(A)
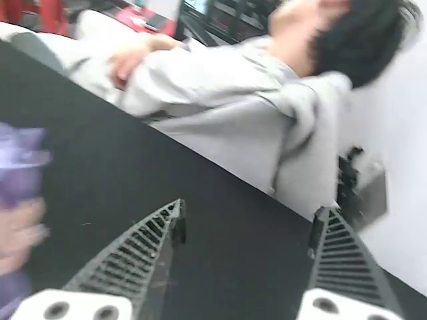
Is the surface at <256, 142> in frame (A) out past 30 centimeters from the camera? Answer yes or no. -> yes
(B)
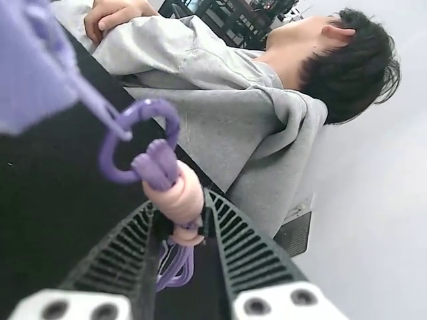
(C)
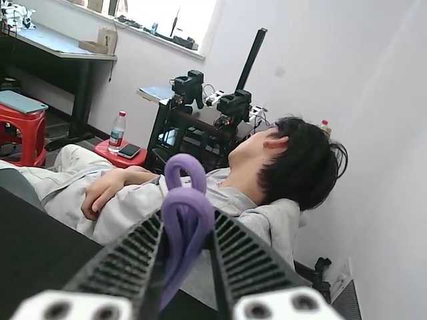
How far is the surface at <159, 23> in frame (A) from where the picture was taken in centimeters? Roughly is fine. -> about 141 centimeters
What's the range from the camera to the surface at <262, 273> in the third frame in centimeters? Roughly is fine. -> about 9 centimeters
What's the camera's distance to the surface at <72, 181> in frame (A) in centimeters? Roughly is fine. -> about 42 centimeters
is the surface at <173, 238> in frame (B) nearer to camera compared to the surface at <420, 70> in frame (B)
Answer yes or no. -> yes
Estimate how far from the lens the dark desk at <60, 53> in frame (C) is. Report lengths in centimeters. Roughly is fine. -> about 203 centimeters
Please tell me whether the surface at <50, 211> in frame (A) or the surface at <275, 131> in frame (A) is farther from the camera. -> the surface at <275, 131> in frame (A)
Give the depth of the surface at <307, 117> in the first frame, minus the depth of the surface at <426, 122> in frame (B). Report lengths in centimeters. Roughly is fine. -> -55 centimeters
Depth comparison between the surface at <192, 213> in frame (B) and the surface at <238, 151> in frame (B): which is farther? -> the surface at <238, 151> in frame (B)
